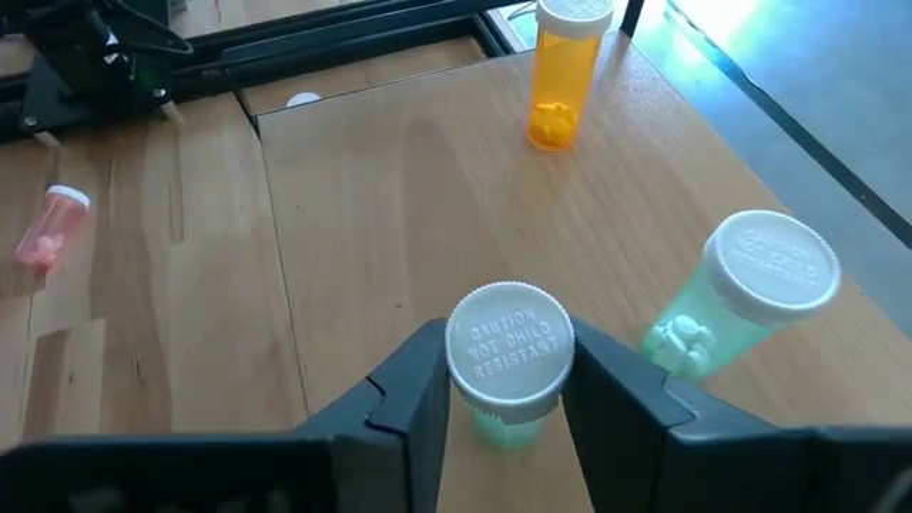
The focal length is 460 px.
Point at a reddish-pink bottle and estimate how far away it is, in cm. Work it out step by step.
Pixel: (64, 208)
Edge pixels: (33, 267), (73, 188)
Apparent size = sqrt((73 - 33)^2 + (267 - 188)^2) = 89 px
Actual size: about 6.6 cm
Depth = focal length * actual size / apparent size = 460 * 6.6 / 89 = 34.1 cm
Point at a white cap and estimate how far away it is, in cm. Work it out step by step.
Pixel: (510, 339)
Edge pixels: (479, 409), (539, 289)
Apparent size = sqrt((539 - 479)^2 + (409 - 289)^2) = 134 px
Actual size: about 2.6 cm
Depth = focal length * actual size / apparent size = 460 * 2.6 / 134 = 8.9 cm
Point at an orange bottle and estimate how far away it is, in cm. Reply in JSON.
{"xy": [574, 20], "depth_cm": 15.1}
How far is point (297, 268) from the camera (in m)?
0.172
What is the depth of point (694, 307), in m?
0.121
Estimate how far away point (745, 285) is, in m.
0.098
